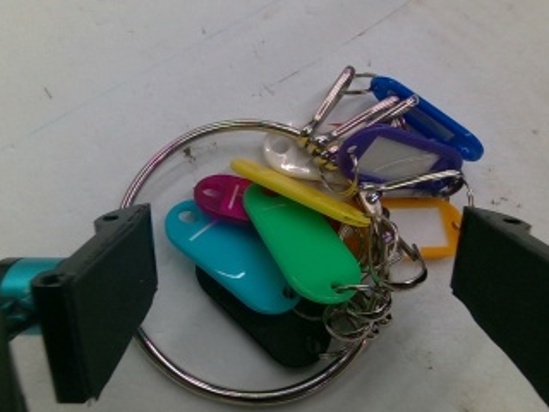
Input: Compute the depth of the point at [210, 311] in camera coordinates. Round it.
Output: 11 cm
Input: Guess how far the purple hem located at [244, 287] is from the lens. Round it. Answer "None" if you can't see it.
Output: None
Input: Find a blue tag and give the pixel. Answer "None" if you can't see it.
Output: [428, 121]
